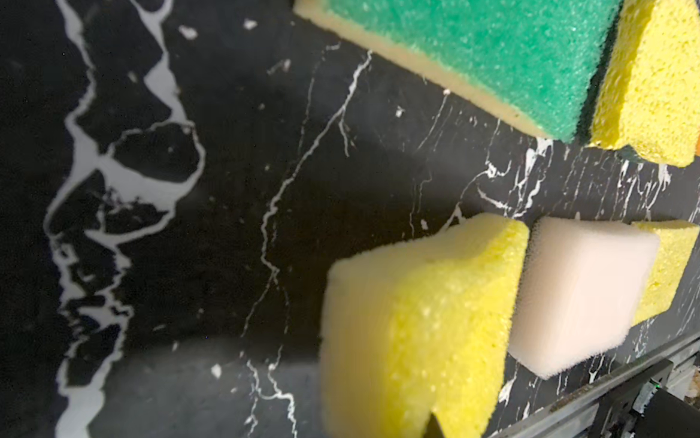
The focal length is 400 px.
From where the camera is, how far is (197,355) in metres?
0.114

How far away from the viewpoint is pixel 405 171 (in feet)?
0.438

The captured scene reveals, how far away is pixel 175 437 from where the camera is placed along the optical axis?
11.9 centimetres

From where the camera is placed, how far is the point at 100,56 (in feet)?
0.270

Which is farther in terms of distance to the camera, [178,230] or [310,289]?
[310,289]

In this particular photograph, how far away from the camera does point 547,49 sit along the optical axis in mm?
123

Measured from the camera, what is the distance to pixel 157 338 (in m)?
0.107

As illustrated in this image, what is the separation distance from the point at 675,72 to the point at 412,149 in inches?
6.05

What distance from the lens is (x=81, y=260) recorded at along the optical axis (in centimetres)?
9.2

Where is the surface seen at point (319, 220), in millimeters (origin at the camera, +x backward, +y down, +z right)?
(-121, 0, -8)

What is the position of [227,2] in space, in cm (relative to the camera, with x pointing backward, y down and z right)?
(-9.0, -4.4, -2.6)

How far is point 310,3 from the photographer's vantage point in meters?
0.090

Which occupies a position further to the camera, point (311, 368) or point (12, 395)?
point (311, 368)

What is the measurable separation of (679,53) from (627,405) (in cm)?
33.9

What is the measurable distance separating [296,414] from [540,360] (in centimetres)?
12.3

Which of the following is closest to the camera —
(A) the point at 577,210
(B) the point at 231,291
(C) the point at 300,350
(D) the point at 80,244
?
(D) the point at 80,244

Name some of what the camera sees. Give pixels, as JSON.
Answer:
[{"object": "foam", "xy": [417, 315]}]

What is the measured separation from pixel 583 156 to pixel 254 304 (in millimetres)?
177
